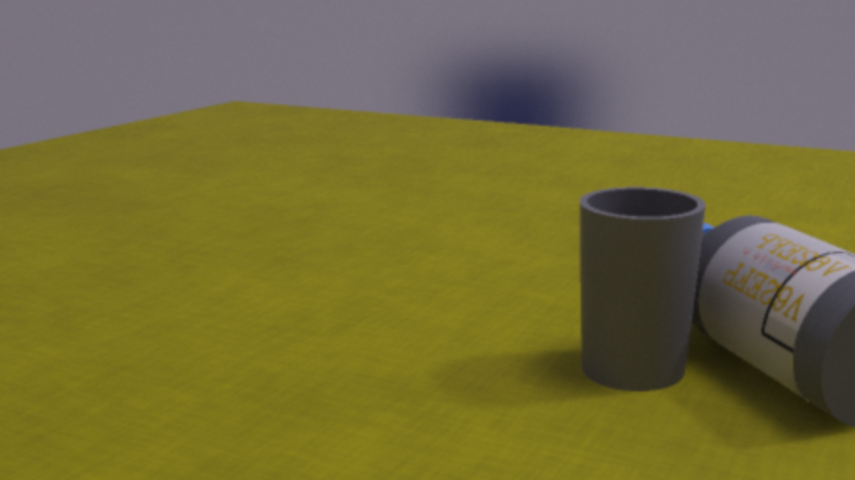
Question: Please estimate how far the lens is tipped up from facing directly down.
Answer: 73°

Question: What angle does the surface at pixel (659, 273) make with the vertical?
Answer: 2°

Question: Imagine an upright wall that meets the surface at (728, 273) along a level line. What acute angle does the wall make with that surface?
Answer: 29°

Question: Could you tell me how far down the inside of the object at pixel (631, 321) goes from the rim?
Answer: 66 millimeters

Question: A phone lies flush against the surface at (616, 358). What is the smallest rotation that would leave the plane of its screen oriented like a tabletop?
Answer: 87°

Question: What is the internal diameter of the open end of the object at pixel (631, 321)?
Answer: 41 millimeters

